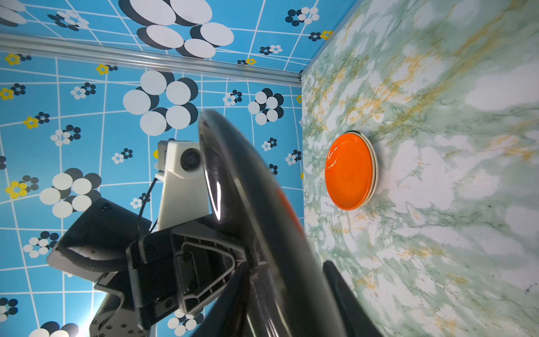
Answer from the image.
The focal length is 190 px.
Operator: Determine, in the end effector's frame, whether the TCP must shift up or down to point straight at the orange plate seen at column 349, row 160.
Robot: Down.
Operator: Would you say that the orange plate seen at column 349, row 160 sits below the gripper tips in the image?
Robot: No.
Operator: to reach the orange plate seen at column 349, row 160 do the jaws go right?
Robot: Yes.
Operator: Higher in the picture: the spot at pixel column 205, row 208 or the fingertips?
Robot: The spot at pixel column 205, row 208.
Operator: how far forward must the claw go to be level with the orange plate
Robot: Approximately 295 millimeters.
